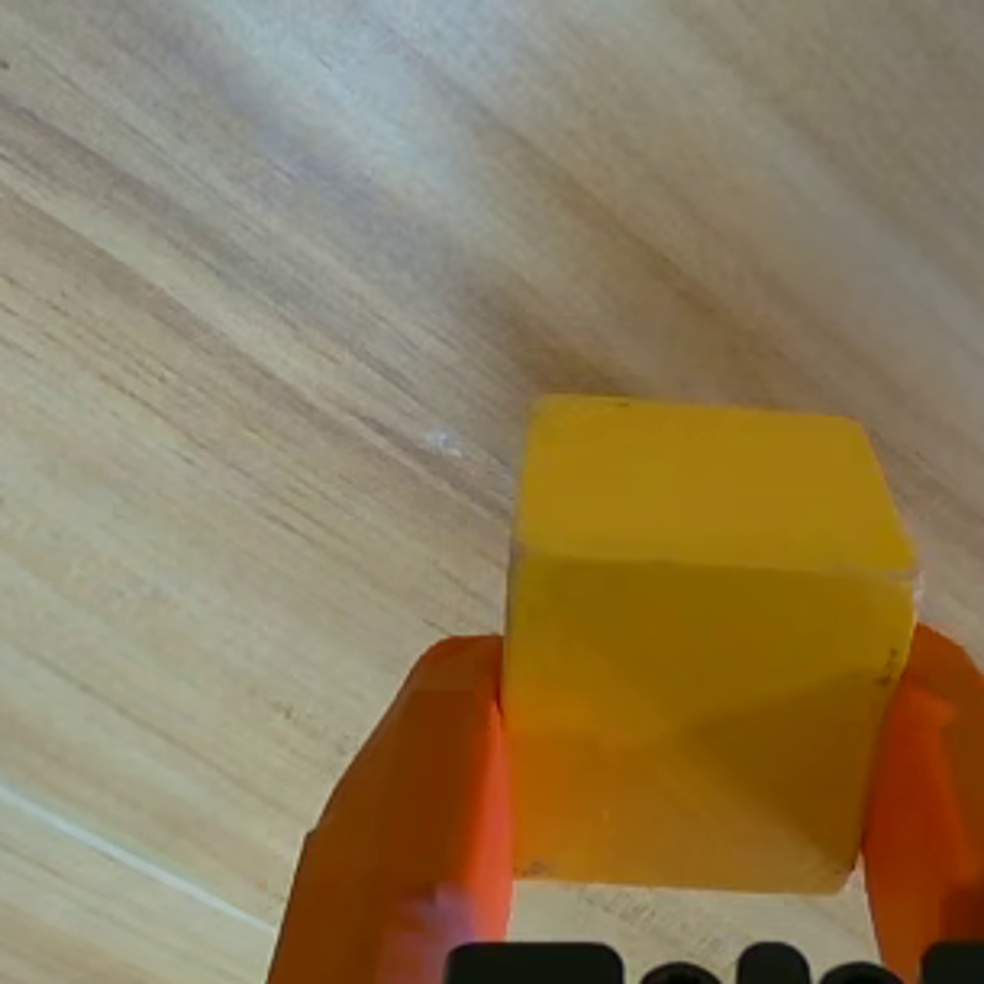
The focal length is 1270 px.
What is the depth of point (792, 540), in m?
0.123
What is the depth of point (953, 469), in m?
0.179
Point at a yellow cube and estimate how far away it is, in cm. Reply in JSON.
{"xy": [711, 579], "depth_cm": 11.9}
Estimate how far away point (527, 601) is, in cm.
12.2
